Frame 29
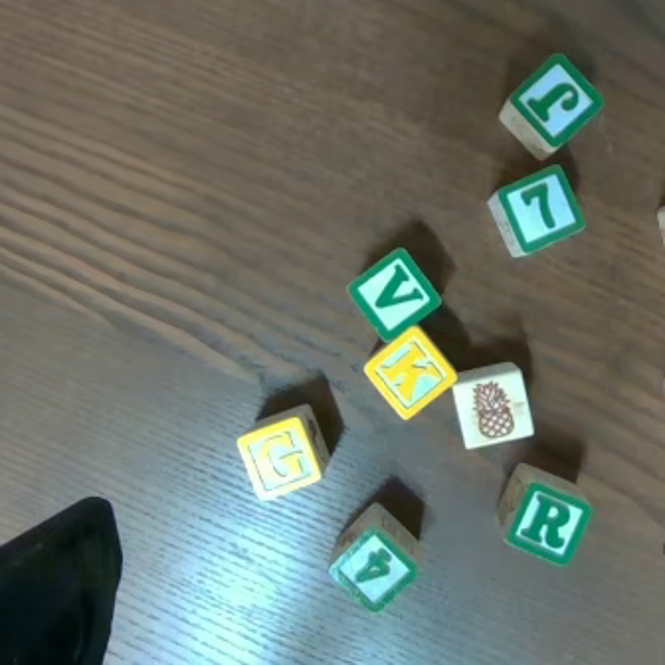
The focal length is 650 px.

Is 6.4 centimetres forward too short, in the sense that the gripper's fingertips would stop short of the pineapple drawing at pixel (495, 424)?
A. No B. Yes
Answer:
B.
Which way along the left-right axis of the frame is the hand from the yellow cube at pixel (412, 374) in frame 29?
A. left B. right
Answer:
A.
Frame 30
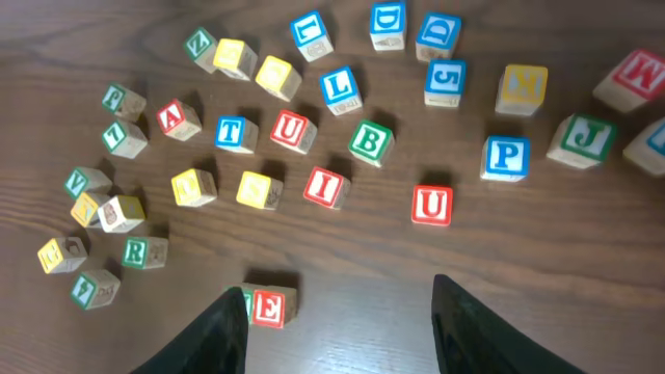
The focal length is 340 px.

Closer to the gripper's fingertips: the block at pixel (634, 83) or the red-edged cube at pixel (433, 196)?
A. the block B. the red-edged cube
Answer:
B.
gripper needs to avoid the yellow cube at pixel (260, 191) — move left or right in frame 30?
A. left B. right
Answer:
B.
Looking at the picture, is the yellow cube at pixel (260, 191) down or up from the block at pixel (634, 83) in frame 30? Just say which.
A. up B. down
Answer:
B.
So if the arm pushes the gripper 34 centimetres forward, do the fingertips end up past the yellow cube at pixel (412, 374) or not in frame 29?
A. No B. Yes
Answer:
B.
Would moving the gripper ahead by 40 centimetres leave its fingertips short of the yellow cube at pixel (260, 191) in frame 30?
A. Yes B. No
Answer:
B.
